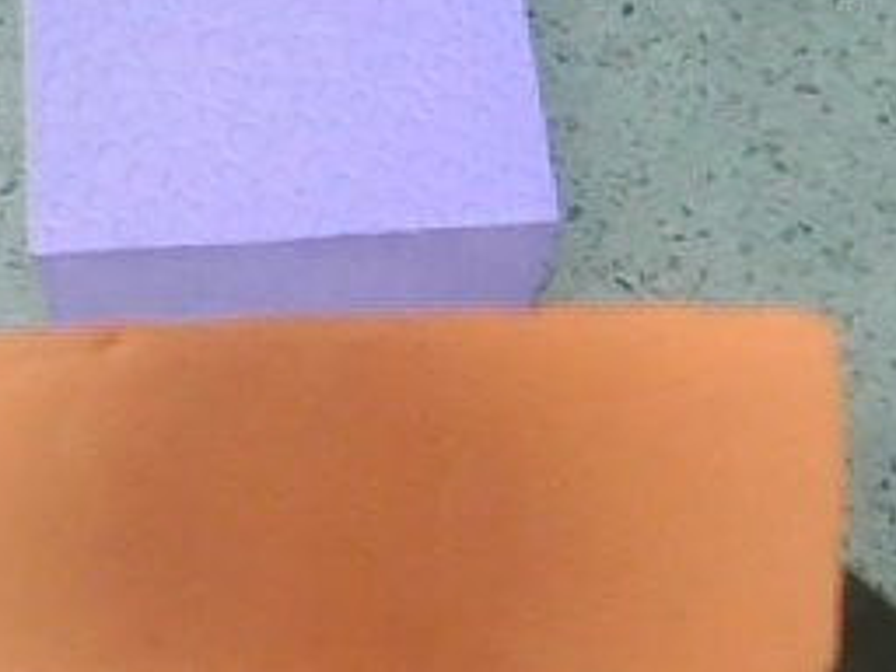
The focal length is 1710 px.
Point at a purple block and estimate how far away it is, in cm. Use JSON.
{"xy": [285, 110], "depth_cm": 19.8}
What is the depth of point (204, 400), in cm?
9.5
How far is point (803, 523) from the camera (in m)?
0.10
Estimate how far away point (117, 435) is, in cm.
9.5
